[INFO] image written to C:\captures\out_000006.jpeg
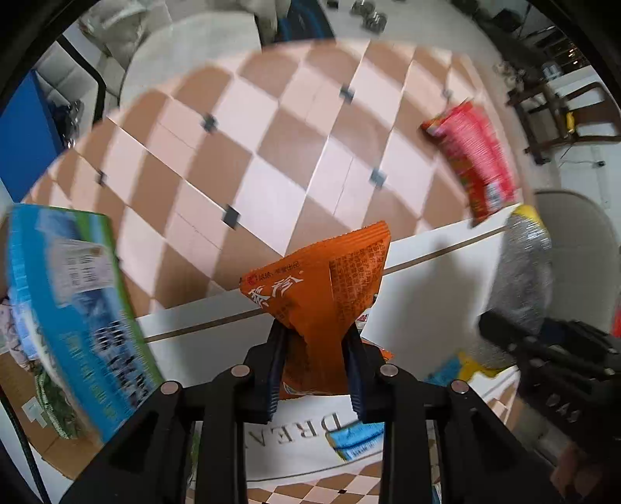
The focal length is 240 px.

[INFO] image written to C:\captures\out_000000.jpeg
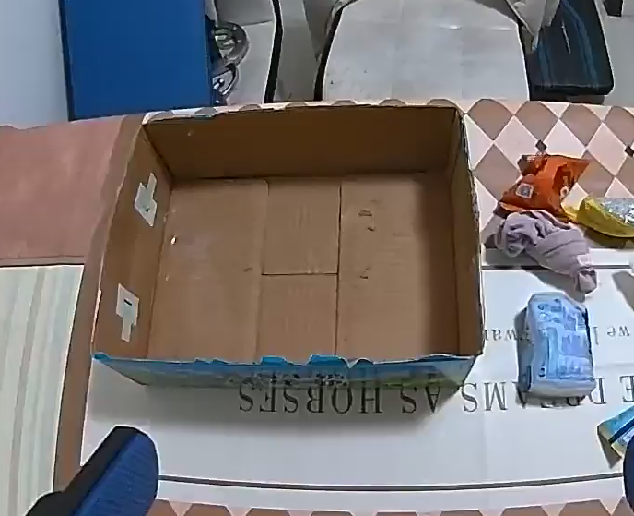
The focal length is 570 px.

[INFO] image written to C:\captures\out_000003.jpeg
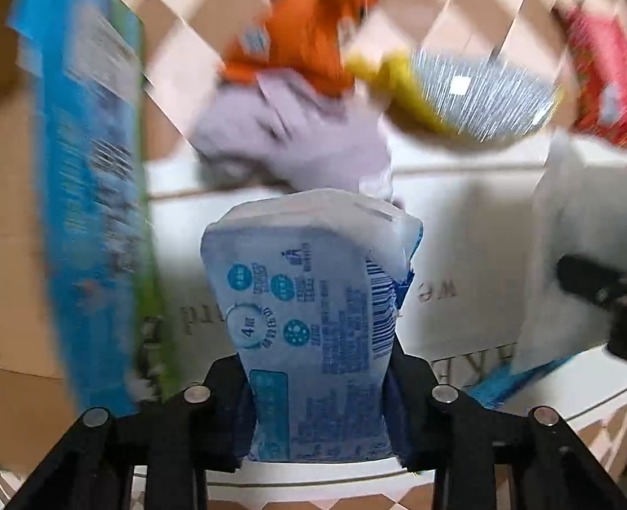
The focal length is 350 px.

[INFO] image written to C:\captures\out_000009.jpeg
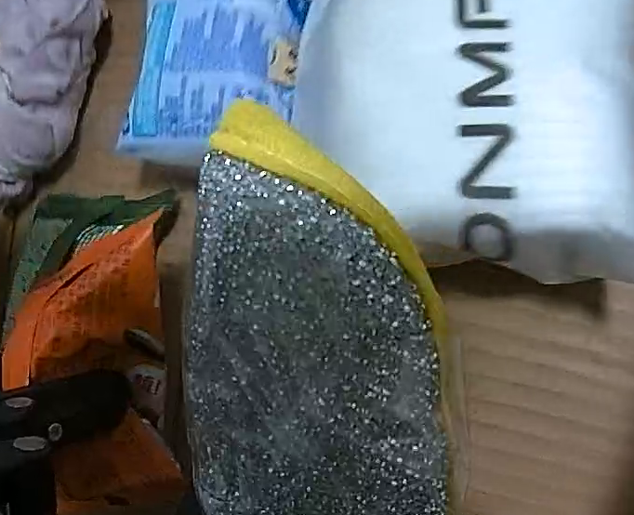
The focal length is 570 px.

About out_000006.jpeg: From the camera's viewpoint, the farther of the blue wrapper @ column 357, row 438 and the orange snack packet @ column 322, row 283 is the blue wrapper.
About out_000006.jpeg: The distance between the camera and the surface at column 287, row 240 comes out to 17.0 centimetres.
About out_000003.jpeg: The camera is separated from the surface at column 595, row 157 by 16.6 centimetres.
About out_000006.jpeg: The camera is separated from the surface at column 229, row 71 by 14.7 centimetres.
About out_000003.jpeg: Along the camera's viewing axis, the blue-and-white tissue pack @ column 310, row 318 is 7.8 centimetres out.
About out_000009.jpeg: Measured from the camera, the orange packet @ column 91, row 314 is 14.4 centimetres away.
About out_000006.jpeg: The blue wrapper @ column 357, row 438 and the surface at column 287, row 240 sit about 21.4 centimetres from each other.
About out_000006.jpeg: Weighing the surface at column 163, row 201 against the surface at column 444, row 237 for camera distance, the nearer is the surface at column 163, row 201.
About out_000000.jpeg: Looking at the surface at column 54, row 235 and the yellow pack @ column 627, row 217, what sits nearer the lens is the yellow pack @ column 627, row 217.
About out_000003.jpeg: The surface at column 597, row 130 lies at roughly 16.0 centimetres from the camera.
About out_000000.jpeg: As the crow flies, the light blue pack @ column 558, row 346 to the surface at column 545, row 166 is 19.1 centimetres.
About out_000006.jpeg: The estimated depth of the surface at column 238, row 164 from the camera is 16.0 centimetres.
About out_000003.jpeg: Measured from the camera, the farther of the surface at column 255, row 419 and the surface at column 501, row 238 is the surface at column 501, row 238.
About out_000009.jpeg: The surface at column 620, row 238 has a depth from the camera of 11.5 centimetres.
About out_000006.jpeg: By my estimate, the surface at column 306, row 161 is 16.6 centimetres from the camera.
